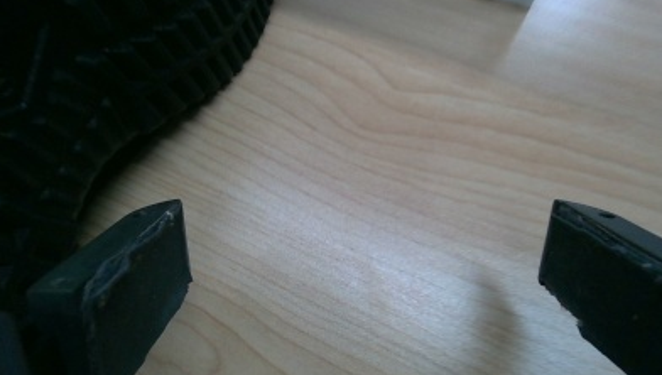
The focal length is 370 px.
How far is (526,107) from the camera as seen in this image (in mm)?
147

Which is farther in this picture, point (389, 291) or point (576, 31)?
point (576, 31)

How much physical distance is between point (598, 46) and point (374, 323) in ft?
0.519

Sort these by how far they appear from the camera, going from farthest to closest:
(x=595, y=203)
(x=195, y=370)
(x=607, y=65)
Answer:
1. (x=607, y=65)
2. (x=595, y=203)
3. (x=195, y=370)

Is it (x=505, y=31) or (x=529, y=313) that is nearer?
(x=529, y=313)

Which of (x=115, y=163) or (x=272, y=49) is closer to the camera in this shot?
(x=115, y=163)

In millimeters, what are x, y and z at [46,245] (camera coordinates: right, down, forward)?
(-71, 15, 91)

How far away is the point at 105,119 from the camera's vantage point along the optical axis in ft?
0.365

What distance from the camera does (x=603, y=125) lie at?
0.141 meters

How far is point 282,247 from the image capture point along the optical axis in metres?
0.120

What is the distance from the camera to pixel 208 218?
12.6cm

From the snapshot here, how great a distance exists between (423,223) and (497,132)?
5.0 cm

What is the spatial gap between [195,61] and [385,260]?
9.7 centimetres

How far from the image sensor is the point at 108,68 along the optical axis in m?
0.107

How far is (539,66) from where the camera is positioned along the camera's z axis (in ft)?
0.516

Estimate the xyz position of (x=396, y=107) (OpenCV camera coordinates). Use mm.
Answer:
(26, -32, 148)

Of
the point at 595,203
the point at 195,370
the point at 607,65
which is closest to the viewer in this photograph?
the point at 195,370

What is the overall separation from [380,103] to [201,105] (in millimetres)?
73

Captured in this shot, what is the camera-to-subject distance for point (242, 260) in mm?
118

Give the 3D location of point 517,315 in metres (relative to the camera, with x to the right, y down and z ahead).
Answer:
(0.055, 0.038, 0.108)

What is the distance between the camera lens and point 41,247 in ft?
0.290

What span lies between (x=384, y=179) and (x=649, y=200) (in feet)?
0.297

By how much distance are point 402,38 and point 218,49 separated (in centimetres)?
8.2
